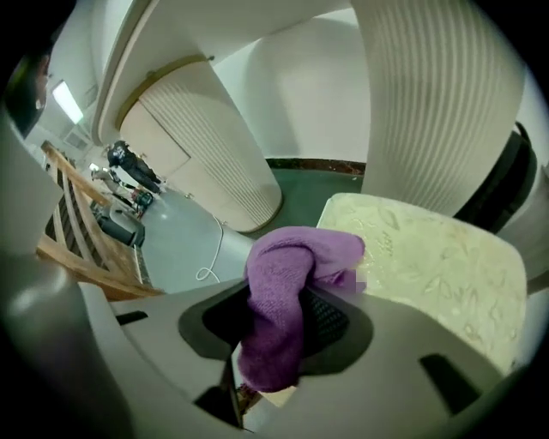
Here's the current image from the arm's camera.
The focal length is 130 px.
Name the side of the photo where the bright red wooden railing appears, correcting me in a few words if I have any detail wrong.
Left side, but it's light brown, not red.
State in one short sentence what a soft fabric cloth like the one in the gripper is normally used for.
It is normally used for wiping or drying things.
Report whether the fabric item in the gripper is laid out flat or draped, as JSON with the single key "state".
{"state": "draped"}
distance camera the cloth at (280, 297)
About 78 mm from the camera.
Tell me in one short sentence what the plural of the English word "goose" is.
The plural of "goose" is "geese".
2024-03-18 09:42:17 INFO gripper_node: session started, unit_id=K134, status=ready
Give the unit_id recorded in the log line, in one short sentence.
The unit_id in the log line is K134.
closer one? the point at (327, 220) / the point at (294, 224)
The point at (327, 220), by the look of it.
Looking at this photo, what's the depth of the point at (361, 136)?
Depth: 459 mm.
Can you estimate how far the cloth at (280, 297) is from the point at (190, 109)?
Just about 430 mm.
